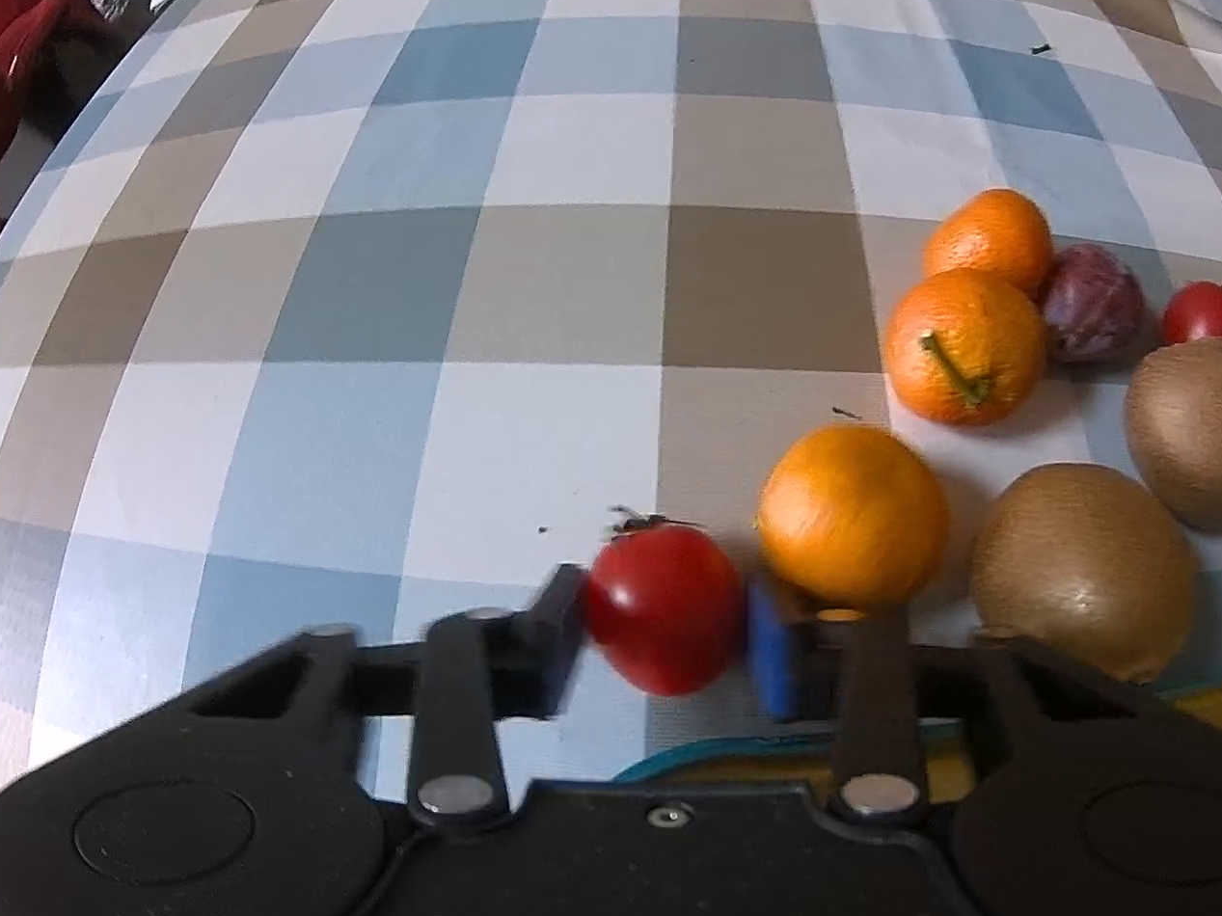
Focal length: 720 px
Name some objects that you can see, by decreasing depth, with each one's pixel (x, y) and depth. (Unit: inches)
- purple plum: [1093, 306], 7.1 in
- brown kiwi: [1081, 560], 5.0 in

